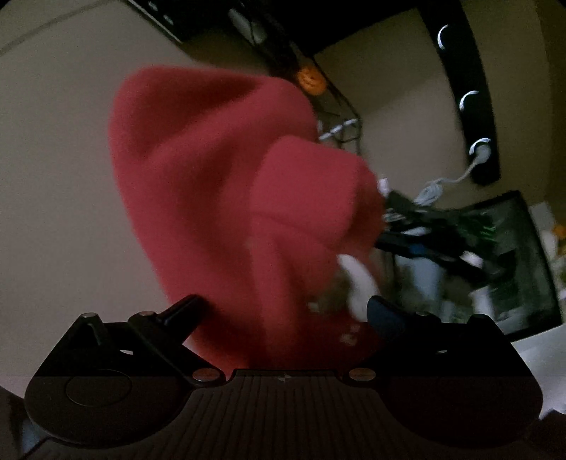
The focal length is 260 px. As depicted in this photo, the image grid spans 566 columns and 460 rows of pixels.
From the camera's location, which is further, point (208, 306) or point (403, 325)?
point (208, 306)

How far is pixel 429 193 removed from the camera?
22.72 inches

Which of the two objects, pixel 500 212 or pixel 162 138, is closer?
pixel 162 138

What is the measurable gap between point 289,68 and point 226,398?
451mm

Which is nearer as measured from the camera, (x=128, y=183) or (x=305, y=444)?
(x=305, y=444)

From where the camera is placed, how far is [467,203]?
570 millimetres

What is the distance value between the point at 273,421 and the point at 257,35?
432 mm

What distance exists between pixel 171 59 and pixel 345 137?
0.360 m

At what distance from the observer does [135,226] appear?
12.9 cm

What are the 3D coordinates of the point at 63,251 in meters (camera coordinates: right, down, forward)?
(-0.105, 0.006, 0.092)

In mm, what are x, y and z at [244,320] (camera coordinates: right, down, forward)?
(-21, 43, 132)

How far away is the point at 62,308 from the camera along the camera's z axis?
8.6 cm

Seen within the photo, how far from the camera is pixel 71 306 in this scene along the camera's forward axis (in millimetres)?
90

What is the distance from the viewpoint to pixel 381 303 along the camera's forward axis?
11.7cm

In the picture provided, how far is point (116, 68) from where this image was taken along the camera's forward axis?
0.508ft

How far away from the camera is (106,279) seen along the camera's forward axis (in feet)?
0.359

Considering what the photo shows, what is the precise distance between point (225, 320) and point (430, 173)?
0.609 metres
